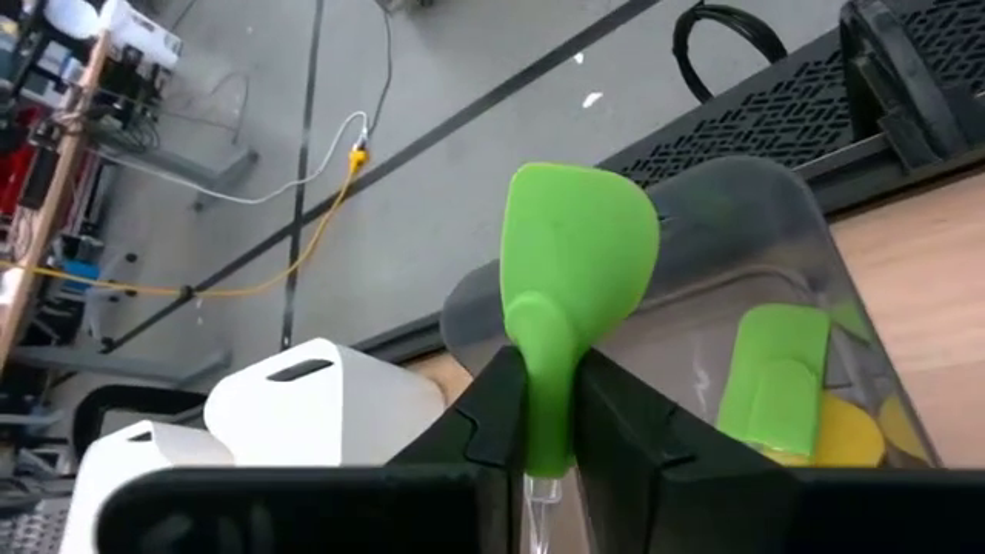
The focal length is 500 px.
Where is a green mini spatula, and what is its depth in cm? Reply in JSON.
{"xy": [573, 293], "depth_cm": 9.3}
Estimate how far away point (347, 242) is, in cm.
184.4
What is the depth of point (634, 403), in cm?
7.5
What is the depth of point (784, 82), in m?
0.518
